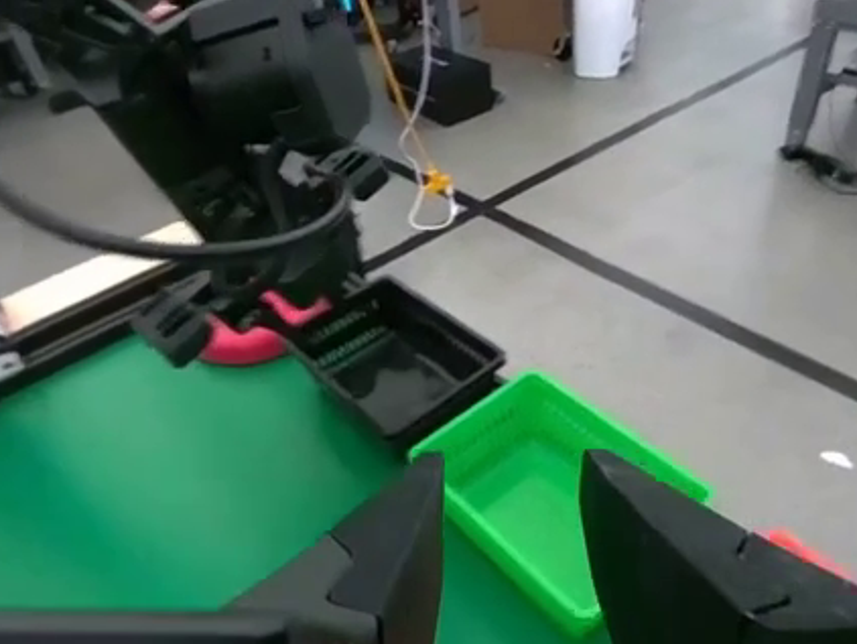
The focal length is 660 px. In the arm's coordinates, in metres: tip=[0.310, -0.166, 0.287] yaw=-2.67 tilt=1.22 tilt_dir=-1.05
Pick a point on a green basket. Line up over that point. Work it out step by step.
Green basket: pixel (514, 443)
Where the gripper would land: below the picture
Error right in the picture ≈ 0.003 m
Error up in the picture ≈ 0.255 m
Picture right, in the arm's axes = (cos(yaw), sin(yaw)) = (cos(-2.67), sin(-2.67)) = (-0.891, -0.454)
Picture up, in the arm's axes = (-sin(yaw), cos(yaw)) = (0.454, -0.891)
Move = error right · picture right + error up · picture up = 0.003 · (-0.891, -0.454) + 0.255 · (0.454, -0.891) = (0.113, -0.229) m
Goal = tip + move = (0.310, -0.166) + (0.113, -0.229) = (0.423, -0.395) m
Distance to move = √(0.113² + (-0.229)²) = 0.255 m
Lined up to begin with (within 0.02 m)? 0.255 ≥ 0.02, so no
